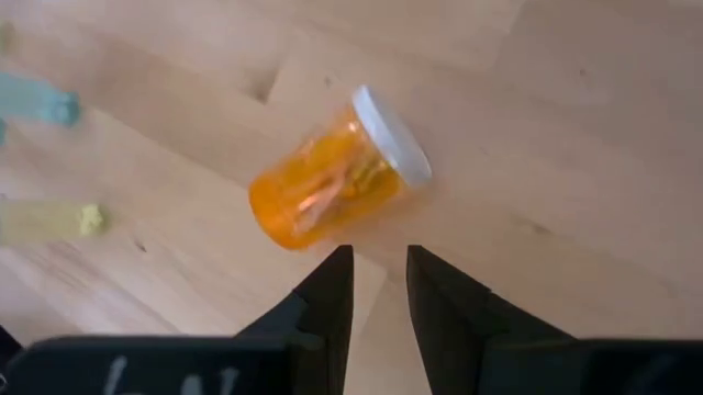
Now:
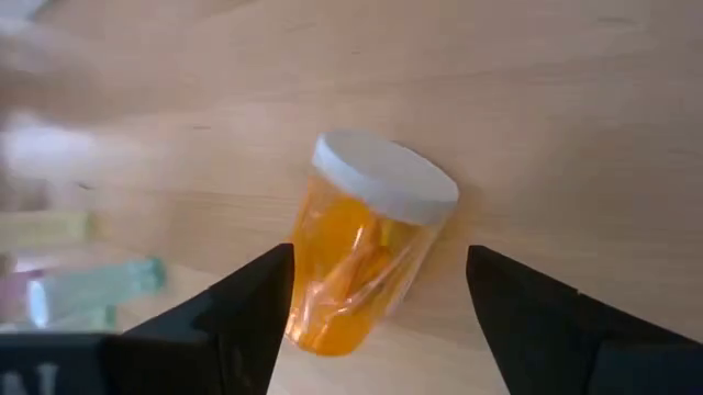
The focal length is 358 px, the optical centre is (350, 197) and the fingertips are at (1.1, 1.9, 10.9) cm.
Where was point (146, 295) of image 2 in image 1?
[54, 124]
